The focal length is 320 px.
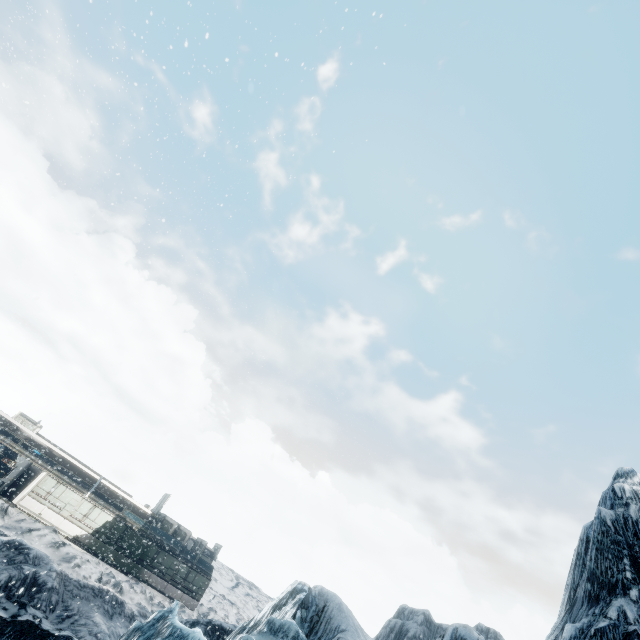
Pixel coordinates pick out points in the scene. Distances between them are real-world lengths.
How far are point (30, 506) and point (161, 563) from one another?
476 inches

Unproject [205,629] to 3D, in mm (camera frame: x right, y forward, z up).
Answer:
(-7229, 20203, -19540)

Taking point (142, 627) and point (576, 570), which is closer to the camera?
point (142, 627)

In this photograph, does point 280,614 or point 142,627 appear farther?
point 142,627

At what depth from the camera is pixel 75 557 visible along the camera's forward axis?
76.3 feet

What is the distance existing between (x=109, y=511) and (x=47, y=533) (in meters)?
5.46

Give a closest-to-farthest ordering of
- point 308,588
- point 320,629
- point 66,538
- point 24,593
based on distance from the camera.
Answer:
point 320,629
point 308,588
point 24,593
point 66,538

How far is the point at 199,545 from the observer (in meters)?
33.2

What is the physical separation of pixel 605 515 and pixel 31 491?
40901 mm

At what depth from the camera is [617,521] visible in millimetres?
17031

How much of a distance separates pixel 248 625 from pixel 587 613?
55.0 feet

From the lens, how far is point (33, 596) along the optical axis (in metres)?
13.6

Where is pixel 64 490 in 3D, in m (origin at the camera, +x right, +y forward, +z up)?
(-22.24, 27.86, -14.84)

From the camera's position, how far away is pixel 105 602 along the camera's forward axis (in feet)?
52.5

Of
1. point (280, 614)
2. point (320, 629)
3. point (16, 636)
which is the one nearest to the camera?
point (320, 629)

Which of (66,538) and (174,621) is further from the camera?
(66,538)

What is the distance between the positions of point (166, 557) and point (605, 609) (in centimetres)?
3269

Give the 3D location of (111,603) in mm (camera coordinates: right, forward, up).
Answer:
(-10618, 16297, -14438)

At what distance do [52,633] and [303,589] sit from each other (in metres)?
9.18

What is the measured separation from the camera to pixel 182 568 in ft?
99.5

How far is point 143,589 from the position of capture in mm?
25844

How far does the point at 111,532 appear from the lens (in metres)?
28.5

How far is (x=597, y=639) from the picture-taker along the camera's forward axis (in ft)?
42.5
